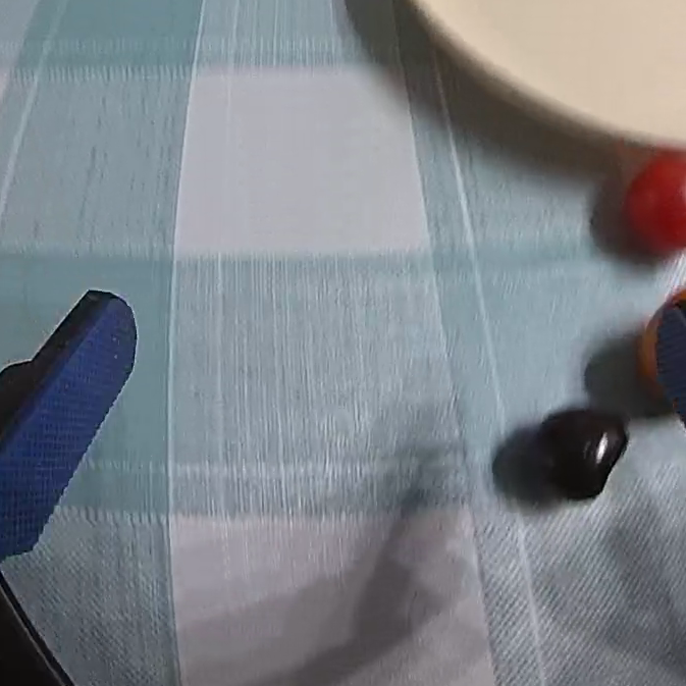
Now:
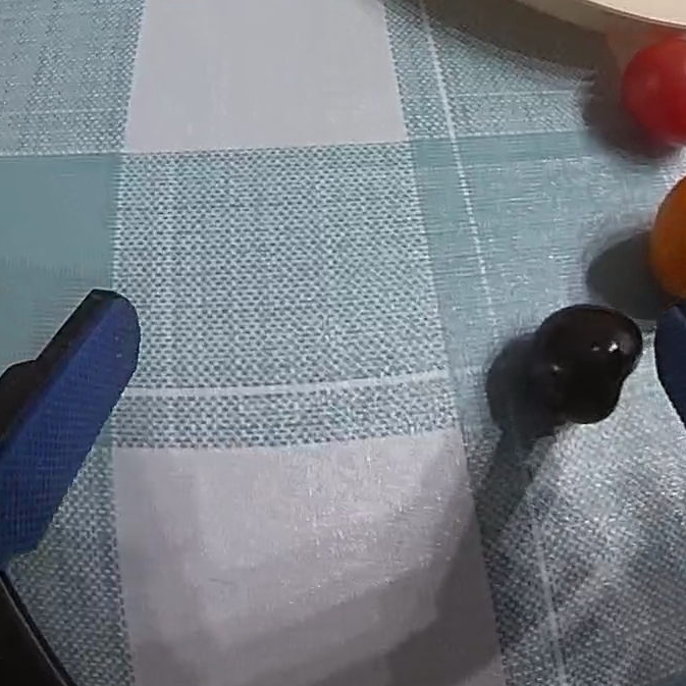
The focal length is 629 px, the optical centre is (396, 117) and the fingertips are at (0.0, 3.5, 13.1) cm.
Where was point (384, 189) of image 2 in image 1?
[409, 293]
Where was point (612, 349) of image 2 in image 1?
[602, 445]
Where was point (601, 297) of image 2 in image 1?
[596, 396]
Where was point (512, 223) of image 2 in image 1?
[521, 327]
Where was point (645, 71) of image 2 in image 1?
[647, 187]
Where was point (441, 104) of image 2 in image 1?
[461, 213]
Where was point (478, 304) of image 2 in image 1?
[488, 399]
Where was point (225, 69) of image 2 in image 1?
[265, 174]
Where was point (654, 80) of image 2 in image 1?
[655, 195]
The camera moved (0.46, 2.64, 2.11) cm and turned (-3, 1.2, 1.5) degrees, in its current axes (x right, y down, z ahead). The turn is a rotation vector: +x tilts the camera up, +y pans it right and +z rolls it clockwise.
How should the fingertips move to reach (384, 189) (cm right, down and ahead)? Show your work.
In image 1: (409, 293)
Lens distortion: too large to triangulate
Estimated depth ≈ 17.9 cm
Right of the camera = (x - centre x) × depth / focal length = (384 - 396) × 17.9 / 629 = -0.3 cm
Down from the camera = (y - centre y) × depth / focal length = (189 - 117) × 17.9 / 629 = 2.0 cm
From the fingertips = (right, down, depth) - fingertips = (-0.3, 2.0, 17.9) - (0.0, 3.5, 13.1) = (-0.3, -1.5, 4.8) cm
Between the fingers? no
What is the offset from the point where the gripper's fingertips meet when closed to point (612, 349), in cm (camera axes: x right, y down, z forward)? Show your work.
In image 1: (602, 445)
Lens distortion: too large to triangulate
Estimated depth ≈ 13.0 cm
Right of the camera ≈ 4.9 cm
Down from the camera ≈ 5.3 cm
From the fingertips = (right, down, depth) - fingertips = (4.9, 5.3, 13.0) - (0.0, 3.5, 13.1) = (4.9, 1.8, -0.1) cm
Between the fingers? maybe
